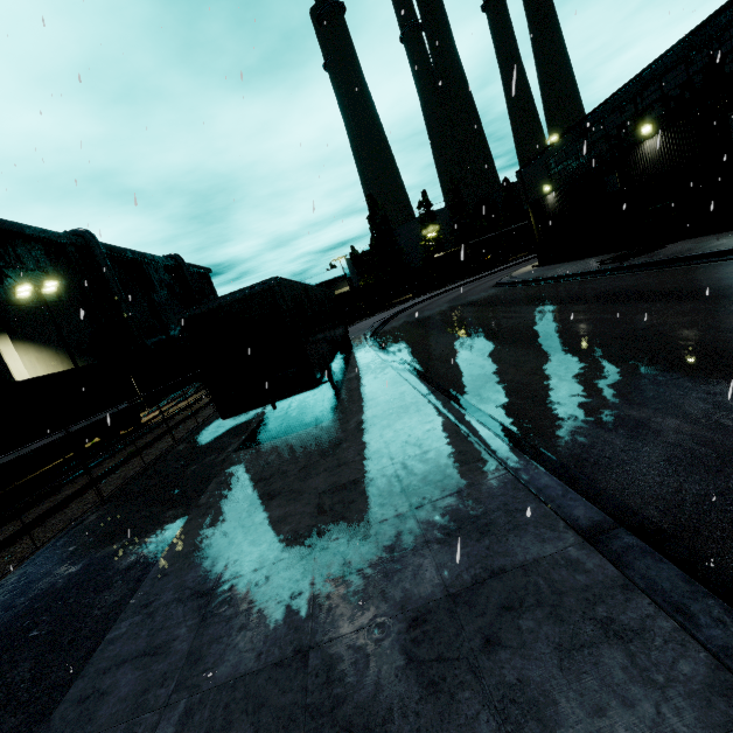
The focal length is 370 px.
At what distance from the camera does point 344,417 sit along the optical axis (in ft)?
30.2

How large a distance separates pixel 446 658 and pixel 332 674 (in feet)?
2.91

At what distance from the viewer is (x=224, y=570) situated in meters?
4.64

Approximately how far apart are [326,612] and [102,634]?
12.5 feet

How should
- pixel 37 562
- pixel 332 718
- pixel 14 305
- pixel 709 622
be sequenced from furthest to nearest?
pixel 14 305
pixel 37 562
pixel 332 718
pixel 709 622

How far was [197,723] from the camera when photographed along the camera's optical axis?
2.81 m

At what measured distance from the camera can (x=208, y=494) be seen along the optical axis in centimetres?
737

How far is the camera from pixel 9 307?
2433cm

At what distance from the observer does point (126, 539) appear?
7.26m

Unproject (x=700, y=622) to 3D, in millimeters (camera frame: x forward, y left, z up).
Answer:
(2292, -2046, -1568)

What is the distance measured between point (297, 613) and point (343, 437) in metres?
4.40

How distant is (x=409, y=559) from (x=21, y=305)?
32707 millimetres

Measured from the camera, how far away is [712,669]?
6.81 ft

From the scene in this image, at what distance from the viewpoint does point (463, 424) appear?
6.30 m

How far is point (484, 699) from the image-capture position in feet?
7.58

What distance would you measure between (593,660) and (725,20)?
21.6 m

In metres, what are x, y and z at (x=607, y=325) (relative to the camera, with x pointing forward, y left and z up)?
(9.94, -6.39, 1.09)

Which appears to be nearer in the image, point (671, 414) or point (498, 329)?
point (671, 414)

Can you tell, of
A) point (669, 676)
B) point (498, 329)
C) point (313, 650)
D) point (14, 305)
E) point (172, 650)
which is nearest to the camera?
point (669, 676)

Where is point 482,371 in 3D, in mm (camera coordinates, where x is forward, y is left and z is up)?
(9799, -3044, -142)

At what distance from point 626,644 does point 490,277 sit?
47.6m

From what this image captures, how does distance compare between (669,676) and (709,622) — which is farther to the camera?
(709,622)

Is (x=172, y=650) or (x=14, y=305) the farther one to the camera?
(x=14, y=305)
